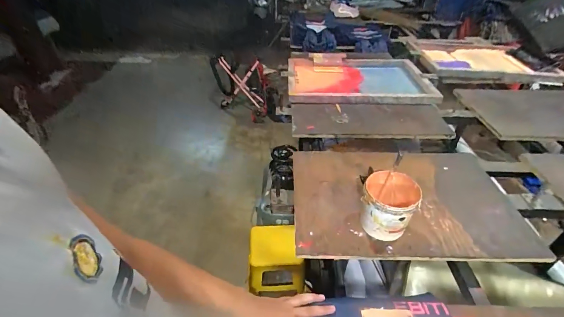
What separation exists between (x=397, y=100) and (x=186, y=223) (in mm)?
1670

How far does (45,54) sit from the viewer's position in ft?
3.548

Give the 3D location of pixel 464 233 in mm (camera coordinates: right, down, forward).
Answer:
(452, 186, 719)

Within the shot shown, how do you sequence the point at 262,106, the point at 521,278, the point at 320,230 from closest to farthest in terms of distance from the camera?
the point at 320,230, the point at 521,278, the point at 262,106

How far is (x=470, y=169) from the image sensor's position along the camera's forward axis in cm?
94.1

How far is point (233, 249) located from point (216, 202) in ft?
1.206

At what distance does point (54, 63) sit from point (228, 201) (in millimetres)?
1272

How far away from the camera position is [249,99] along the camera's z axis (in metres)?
2.914

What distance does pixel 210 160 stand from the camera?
2.498 m

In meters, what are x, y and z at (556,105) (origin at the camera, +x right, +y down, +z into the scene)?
(1.264, -0.242, 1.333)

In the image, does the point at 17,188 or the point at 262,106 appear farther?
the point at 262,106

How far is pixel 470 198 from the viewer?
91.9 cm

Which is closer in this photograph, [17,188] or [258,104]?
[17,188]

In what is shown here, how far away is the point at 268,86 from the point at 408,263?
2036mm

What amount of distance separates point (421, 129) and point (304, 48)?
110.8cm

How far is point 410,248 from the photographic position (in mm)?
691

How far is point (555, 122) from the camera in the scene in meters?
1.295

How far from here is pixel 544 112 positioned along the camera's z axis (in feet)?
4.384

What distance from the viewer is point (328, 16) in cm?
262.6

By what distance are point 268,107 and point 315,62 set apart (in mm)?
1322

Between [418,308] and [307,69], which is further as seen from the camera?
[307,69]

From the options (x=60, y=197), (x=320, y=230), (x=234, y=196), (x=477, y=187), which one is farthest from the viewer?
(x=234, y=196)

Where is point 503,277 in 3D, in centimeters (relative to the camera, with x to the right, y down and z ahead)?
(94.9, 51.1, 124.0)
